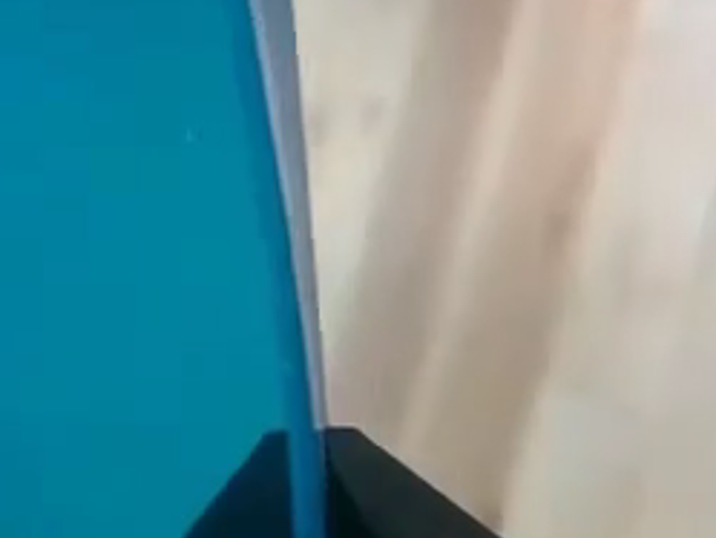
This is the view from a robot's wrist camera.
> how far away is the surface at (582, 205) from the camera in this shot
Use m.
The camera is 0.376 m from the surface at (582, 205).
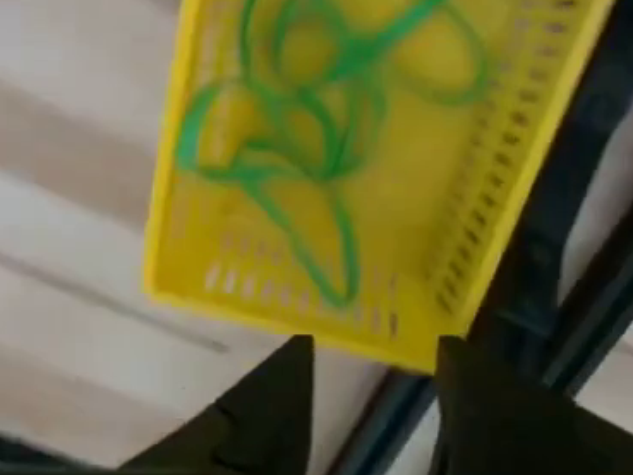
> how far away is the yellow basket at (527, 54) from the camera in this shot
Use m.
The camera is 0.188 m from the yellow basket at (527, 54).
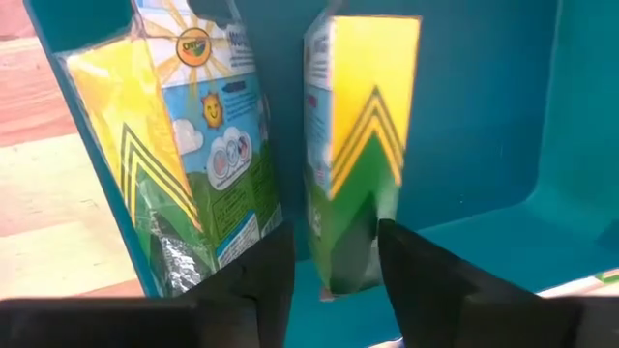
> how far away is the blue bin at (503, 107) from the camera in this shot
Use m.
The camera is 0.200 m from the blue bin at (503, 107).
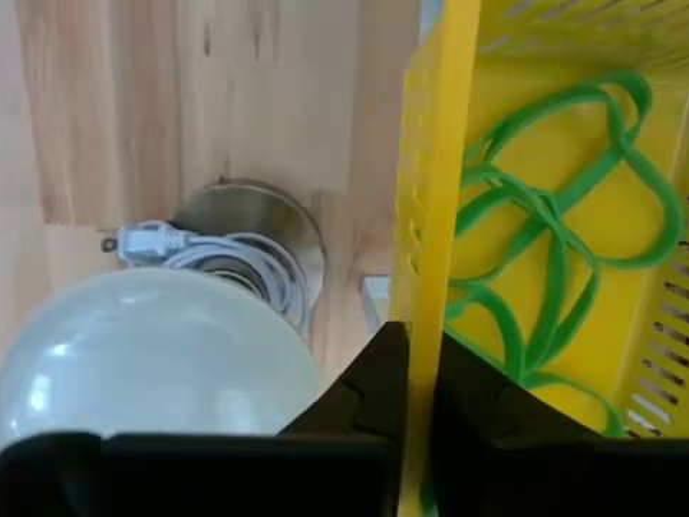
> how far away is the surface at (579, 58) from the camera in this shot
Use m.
The camera is 0.183 m from the surface at (579, 58).
